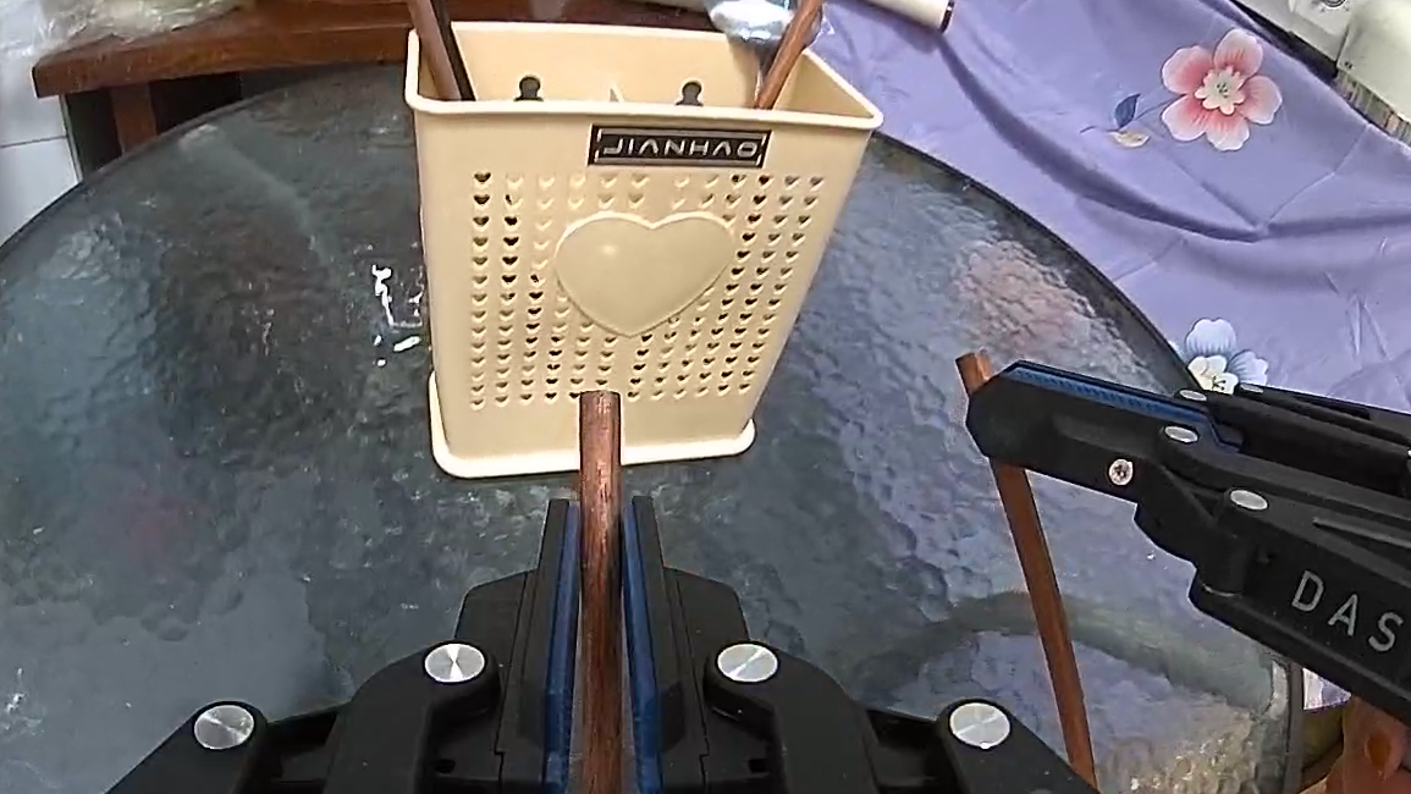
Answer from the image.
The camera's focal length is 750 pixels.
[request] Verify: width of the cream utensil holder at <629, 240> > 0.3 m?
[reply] no
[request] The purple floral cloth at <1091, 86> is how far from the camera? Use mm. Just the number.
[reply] 749
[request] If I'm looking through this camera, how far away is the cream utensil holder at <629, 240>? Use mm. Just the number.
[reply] 224
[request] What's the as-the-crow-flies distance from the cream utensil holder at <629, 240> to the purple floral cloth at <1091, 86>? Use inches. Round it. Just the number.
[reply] 33
